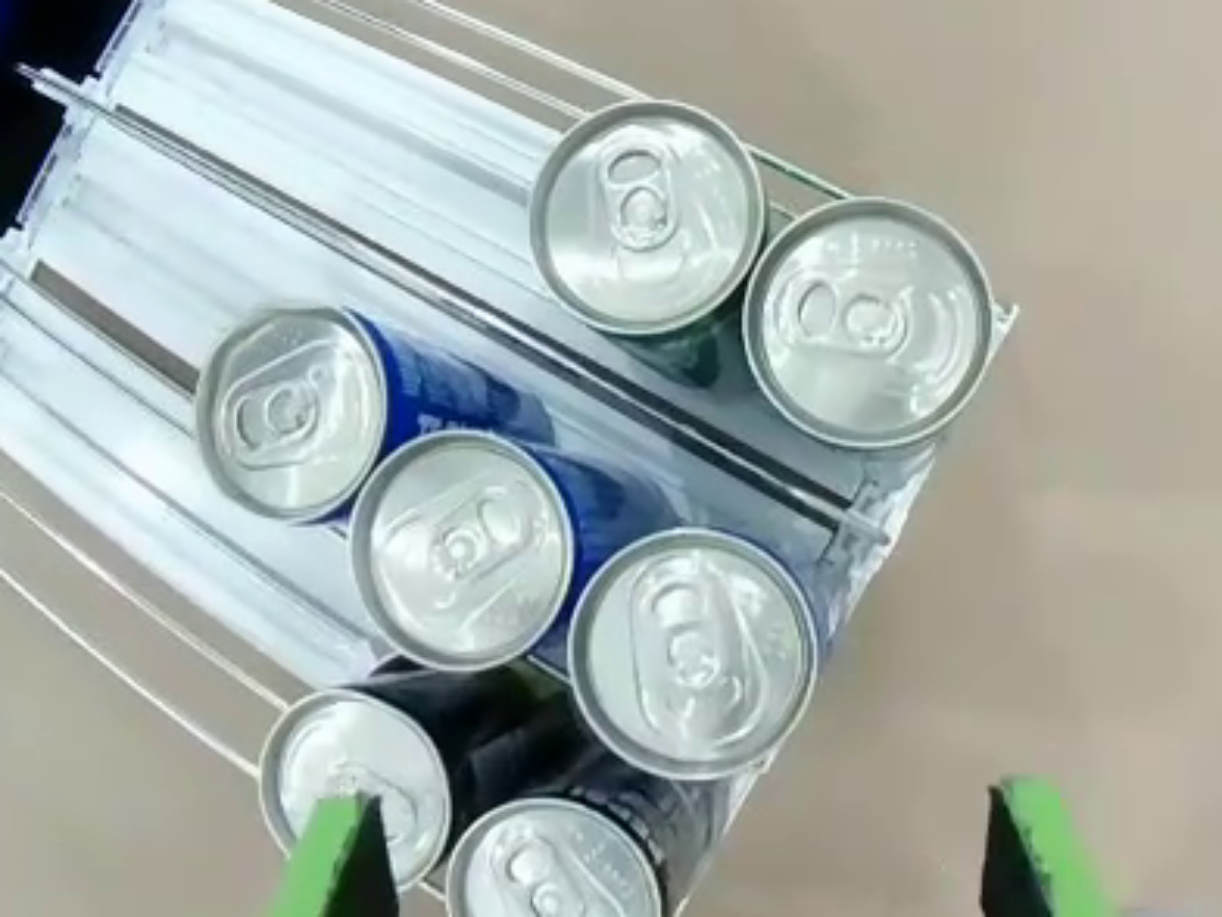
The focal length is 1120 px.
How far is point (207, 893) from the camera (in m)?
0.394
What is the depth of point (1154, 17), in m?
0.356
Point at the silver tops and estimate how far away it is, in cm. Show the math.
Position in the image: (696, 650)
Edge pixels: (692, 528), (692, 778)
Apparent size = 778 - 528 = 250 px
Actual size: about 5.2 cm
Distance = focal length * actual size / apparent size = 1120 * 5.2 / 250 = 23.3 cm
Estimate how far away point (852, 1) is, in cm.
37.2
